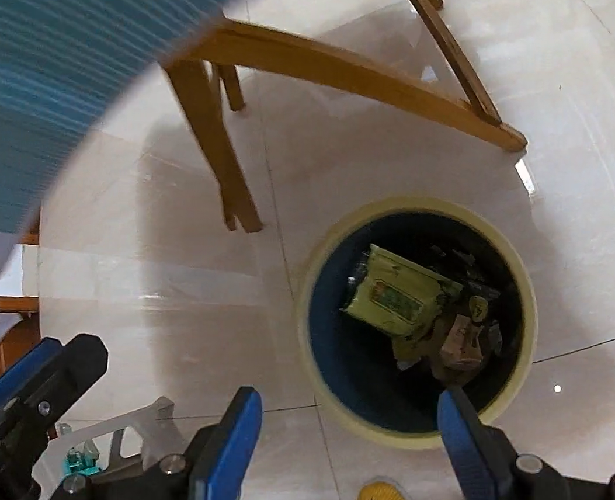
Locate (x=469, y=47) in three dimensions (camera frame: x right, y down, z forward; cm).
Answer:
(28.1, -39.0, 53.7)

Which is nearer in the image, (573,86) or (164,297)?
(573,86)

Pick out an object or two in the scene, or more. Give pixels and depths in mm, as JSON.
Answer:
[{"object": "yellow-green wrapper", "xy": [395, 301], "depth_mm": 410}]

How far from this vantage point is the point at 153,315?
857 millimetres

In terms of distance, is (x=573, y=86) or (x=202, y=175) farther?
(x=202, y=175)

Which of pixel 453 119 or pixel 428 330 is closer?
pixel 453 119

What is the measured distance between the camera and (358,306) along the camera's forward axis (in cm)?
40.6

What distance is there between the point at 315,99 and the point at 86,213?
3.229 feet

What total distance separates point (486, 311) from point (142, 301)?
2.750 feet

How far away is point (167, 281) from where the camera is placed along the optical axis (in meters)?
0.84

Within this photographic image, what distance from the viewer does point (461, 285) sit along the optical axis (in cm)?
40.7

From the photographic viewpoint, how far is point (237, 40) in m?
0.23

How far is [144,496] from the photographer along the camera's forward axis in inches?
2.32

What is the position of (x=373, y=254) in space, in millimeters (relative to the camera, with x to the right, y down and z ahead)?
(72, 4, 384)

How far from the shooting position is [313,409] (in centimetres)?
59.4

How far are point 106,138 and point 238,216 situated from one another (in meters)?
0.96

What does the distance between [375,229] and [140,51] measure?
0.29 m

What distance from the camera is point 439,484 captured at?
1.502 ft
